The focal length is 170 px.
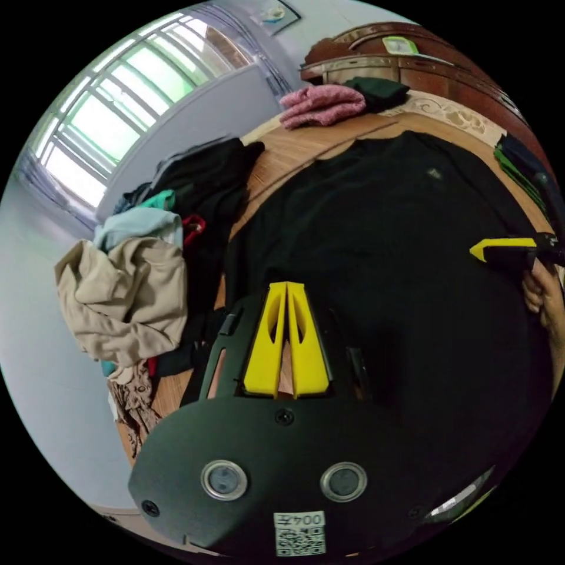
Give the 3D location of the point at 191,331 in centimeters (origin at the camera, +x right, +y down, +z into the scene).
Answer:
(-21.8, 10.5, 34.7)

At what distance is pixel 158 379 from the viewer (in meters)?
0.382

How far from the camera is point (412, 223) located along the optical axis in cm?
22.7

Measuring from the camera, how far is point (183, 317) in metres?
0.349

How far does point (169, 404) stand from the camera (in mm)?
336

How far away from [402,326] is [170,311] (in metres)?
0.429

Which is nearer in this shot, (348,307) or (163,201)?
(348,307)

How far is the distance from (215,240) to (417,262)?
0.452m

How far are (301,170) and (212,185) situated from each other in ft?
0.919

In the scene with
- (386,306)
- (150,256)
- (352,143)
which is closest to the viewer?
(386,306)

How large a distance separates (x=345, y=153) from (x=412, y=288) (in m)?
0.412

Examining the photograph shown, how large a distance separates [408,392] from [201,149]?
841mm

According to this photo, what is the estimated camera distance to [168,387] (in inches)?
14.20

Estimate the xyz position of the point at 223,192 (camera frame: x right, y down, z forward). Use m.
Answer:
(-0.184, -0.289, 0.440)

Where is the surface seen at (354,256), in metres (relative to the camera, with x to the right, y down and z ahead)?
(0.117, -0.050, 0.259)

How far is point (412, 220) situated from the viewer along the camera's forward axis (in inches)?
8.92

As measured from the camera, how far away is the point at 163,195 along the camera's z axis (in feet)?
1.125

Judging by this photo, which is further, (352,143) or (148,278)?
(352,143)

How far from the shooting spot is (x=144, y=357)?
1.105 feet

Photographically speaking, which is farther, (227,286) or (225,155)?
(225,155)

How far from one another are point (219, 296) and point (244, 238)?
0.154 metres

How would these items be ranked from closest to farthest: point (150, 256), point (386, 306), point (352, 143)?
point (386, 306) → point (150, 256) → point (352, 143)

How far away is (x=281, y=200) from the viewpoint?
1.247 ft
